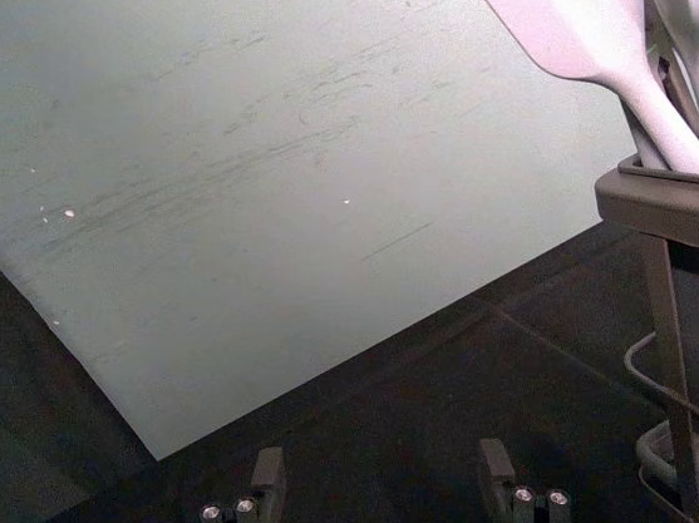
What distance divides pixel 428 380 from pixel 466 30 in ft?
1.73

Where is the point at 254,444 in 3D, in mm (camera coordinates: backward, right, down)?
(-384, -74, 143)

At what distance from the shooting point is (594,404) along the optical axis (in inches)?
12.29

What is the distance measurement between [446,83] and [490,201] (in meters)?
0.20

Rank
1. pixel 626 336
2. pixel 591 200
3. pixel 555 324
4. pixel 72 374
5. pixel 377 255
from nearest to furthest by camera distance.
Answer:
pixel 626 336, pixel 555 324, pixel 72 374, pixel 377 255, pixel 591 200

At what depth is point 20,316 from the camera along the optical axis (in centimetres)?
56.6

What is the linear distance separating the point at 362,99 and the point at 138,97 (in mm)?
279

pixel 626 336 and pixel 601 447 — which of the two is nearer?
pixel 601 447

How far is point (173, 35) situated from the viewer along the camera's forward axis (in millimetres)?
580

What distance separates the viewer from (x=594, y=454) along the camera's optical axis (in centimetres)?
28.6

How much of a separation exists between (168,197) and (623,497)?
565 mm

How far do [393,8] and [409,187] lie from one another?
24.0cm

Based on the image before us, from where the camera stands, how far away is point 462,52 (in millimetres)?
694

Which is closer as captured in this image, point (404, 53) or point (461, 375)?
point (461, 375)

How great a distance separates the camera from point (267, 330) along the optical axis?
72.1 centimetres

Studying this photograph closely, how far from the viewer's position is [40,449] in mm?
576

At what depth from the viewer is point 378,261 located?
29.38 inches

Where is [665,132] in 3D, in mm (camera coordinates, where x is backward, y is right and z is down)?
(-181, 118, -48)

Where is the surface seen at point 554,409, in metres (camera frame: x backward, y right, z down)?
(-0.318, 0.134, 0.097)

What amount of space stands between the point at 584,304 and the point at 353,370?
195mm

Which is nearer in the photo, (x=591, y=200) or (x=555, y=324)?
(x=555, y=324)

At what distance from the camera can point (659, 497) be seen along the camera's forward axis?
0.831 feet

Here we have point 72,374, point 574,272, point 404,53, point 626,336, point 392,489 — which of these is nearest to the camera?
point 392,489
